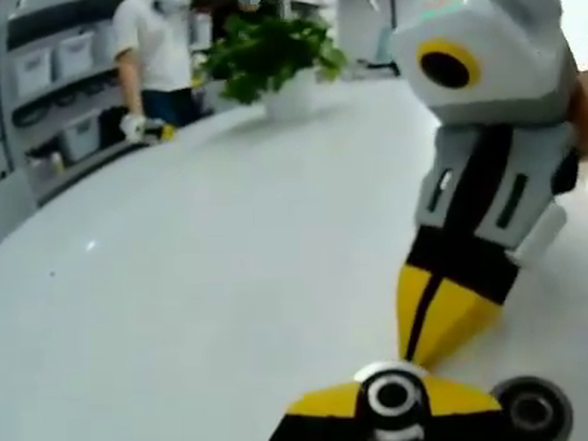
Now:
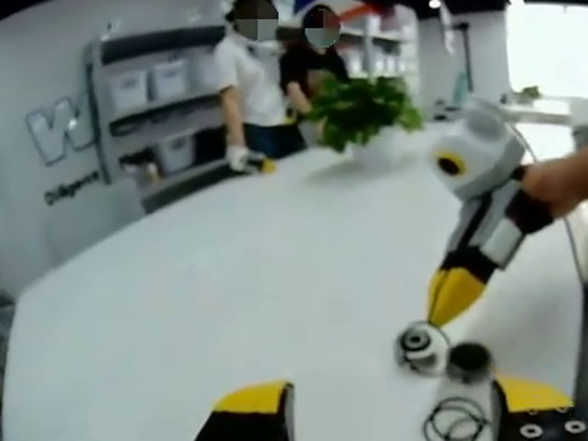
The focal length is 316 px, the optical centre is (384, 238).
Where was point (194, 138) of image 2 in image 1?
[100, 118]
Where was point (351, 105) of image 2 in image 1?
[261, 42]
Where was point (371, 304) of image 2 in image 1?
[291, 313]
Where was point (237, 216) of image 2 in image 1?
[120, 193]
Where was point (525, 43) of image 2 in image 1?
hidden
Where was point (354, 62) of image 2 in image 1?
hidden
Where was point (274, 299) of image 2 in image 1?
[139, 315]
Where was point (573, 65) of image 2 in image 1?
hidden
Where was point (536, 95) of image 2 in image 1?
hidden
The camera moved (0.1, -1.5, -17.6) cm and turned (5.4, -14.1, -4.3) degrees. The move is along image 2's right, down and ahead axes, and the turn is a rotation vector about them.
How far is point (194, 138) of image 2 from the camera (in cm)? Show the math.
Match in image 1: (100, 118)
Lens distortion: too large to triangulate
Depth by eye ≈ 201.6 cm
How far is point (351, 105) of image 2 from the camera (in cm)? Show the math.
Match in image 1: (261, 42)
Lens distortion: too large to triangulate
Depth by eye ≈ 82.6 cm
